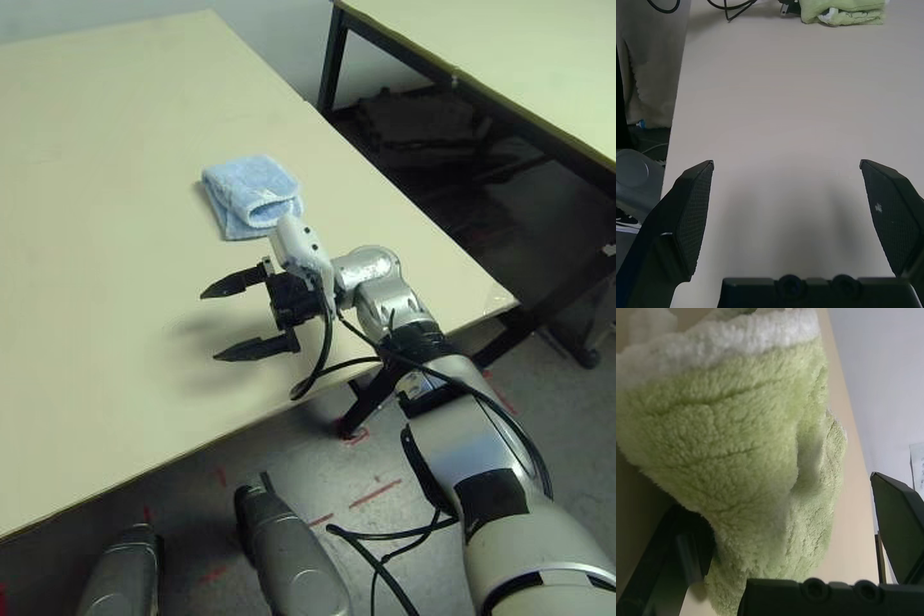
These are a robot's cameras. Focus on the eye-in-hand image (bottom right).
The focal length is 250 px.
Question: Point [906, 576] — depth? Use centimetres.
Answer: Approximately 8.7 cm.

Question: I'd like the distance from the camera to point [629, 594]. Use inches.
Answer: It's about 2.4 in away.

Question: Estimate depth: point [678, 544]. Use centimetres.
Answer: I'd say 7.9 cm.

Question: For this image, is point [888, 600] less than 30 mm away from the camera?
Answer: nope

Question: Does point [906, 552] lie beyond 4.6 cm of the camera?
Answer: yep

